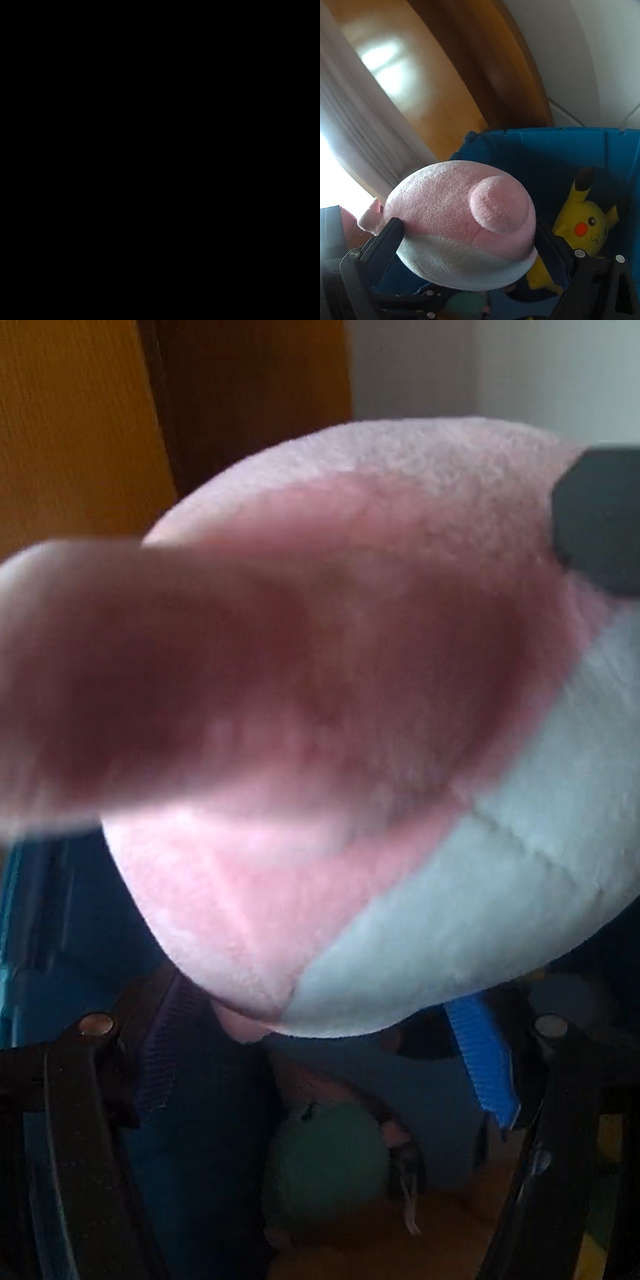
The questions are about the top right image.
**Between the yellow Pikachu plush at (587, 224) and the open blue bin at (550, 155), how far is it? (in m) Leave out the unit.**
0.155

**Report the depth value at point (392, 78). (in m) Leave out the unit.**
0.373

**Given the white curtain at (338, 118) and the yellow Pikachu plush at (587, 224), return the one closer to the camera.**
yellow Pikachu plush

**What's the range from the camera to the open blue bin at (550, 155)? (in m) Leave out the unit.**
0.302

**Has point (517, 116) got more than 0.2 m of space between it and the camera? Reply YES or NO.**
YES

